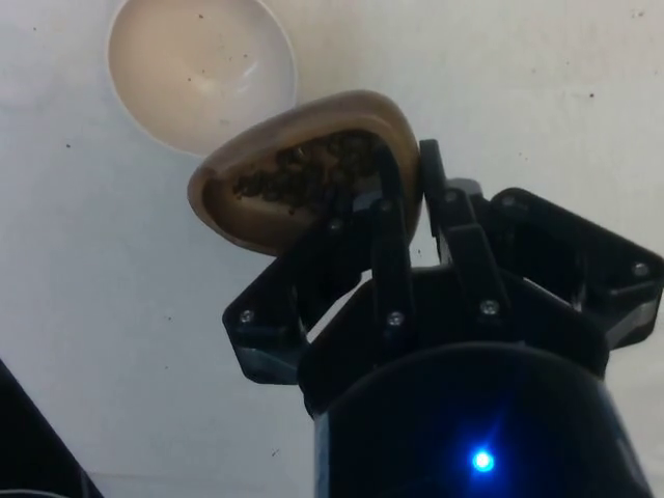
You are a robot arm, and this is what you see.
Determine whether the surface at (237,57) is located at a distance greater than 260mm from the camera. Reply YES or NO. YES
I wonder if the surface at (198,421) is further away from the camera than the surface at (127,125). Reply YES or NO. YES
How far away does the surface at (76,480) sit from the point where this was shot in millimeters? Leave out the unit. 764
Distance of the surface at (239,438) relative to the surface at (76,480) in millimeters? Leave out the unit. 224
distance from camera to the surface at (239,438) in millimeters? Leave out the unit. 701
